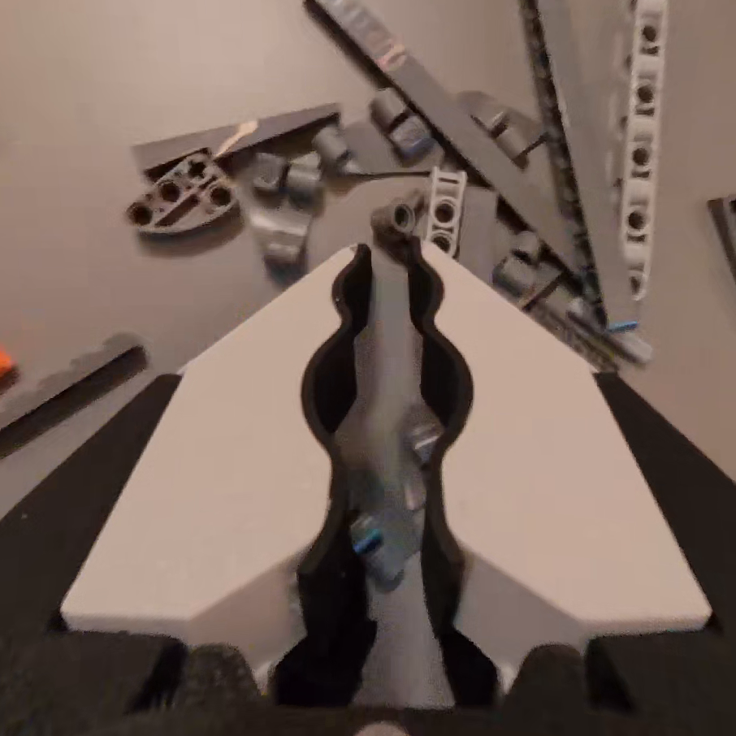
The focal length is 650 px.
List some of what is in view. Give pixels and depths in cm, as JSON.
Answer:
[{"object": "small dark grey connector", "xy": [397, 214], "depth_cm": 15.3}]

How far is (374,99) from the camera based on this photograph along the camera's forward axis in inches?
5.90

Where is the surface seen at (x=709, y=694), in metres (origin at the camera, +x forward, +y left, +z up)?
(0.060, -0.030, -0.028)

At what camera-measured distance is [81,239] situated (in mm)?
153

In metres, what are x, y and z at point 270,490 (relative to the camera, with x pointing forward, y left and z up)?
(0.078, 0.011, -0.013)

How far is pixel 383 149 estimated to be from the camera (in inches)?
6.12

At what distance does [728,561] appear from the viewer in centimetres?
7.0

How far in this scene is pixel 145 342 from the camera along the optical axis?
0.15 m

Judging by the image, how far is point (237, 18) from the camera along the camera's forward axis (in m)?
0.16

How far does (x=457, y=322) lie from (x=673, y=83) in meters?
0.11

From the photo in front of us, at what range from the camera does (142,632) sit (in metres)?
0.07

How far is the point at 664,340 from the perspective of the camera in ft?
0.53
